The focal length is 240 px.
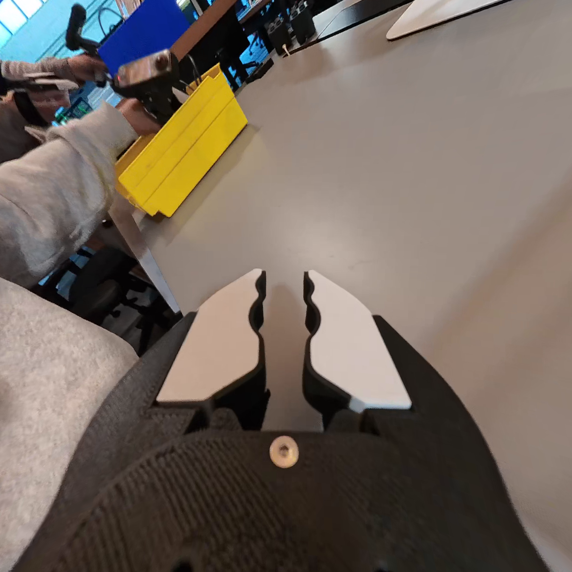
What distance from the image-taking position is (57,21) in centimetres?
379.1

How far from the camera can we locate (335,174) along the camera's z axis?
26.3cm

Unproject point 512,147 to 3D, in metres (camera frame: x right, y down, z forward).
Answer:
(0.158, -0.097, 0.168)

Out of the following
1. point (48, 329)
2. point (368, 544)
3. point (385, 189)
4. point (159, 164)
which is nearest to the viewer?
point (368, 544)

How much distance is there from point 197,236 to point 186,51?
0.65 meters

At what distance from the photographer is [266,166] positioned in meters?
0.36

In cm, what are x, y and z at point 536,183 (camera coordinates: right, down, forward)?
(15.4, -6.3, 14.8)

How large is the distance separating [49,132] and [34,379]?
0.41 m

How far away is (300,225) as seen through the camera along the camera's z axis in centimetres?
25.1

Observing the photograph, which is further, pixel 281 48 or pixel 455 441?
pixel 281 48

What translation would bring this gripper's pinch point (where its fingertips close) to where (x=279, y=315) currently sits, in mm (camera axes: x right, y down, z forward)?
(-5, 33, 60)

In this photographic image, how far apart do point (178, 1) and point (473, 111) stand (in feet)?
17.46

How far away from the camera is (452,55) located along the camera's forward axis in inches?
10.04

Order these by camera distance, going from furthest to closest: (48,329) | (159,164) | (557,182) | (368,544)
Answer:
(159,164)
(48,329)
(557,182)
(368,544)

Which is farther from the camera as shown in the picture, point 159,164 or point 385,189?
point 159,164

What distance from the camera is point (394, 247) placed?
179 millimetres

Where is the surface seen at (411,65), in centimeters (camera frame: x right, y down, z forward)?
(15.1, -26.5, 28.7)

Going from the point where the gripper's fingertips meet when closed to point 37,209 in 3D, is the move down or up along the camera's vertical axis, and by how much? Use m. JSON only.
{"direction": "up", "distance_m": 0.100}

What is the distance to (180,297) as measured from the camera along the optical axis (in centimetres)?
31.0

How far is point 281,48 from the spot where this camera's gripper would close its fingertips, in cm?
81.9

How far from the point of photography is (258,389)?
0.243 ft

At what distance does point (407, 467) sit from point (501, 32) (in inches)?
15.07

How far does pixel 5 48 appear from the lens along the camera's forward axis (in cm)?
363.2

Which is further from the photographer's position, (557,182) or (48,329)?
(48,329)

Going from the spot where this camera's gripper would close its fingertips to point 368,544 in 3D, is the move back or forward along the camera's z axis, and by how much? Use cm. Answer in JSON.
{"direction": "back", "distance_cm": 10.6}

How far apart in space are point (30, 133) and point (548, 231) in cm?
98.3

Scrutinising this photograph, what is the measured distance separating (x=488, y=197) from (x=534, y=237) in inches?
1.59
